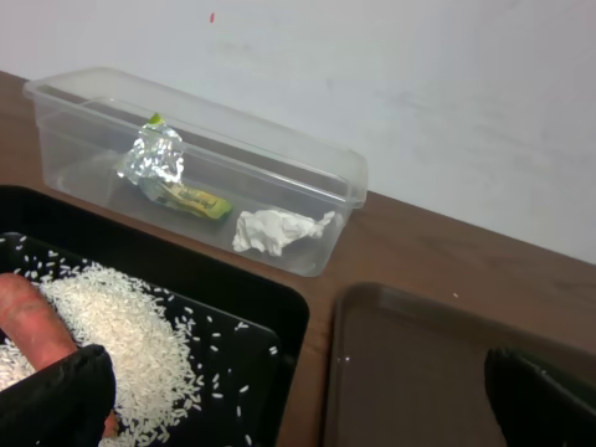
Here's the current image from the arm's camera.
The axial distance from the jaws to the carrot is 125 millimeters.
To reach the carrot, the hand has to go left.
